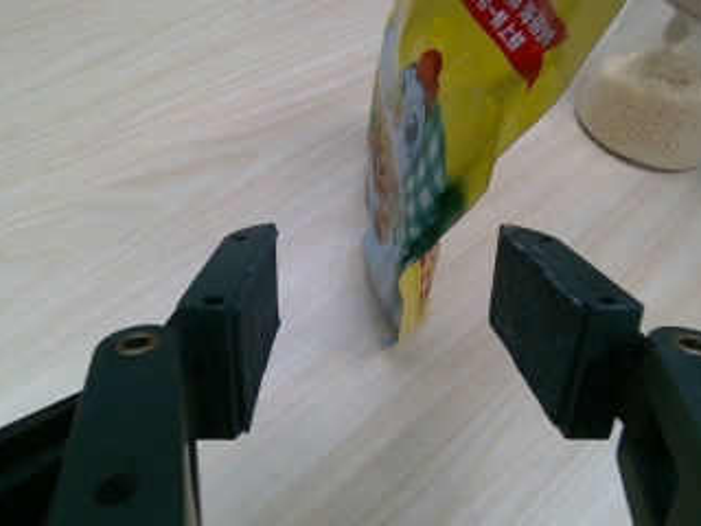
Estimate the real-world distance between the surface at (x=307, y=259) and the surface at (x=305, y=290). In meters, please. 0.015 m
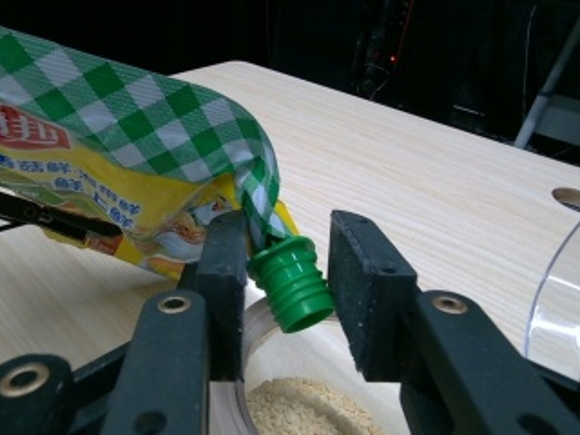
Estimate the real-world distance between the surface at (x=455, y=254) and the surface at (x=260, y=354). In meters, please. 0.182 m
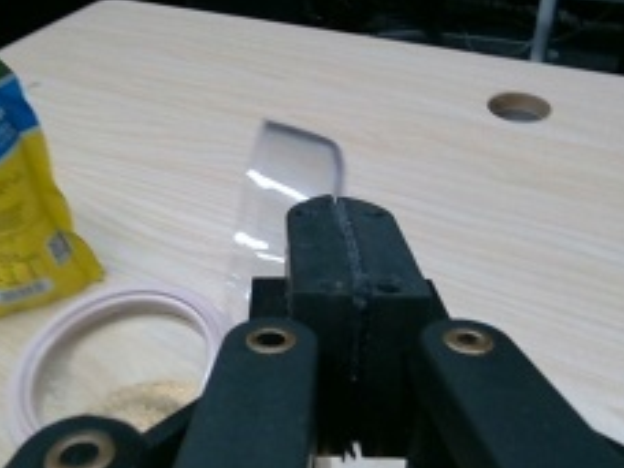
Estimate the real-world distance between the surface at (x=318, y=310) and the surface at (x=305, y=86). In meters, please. 0.479 m
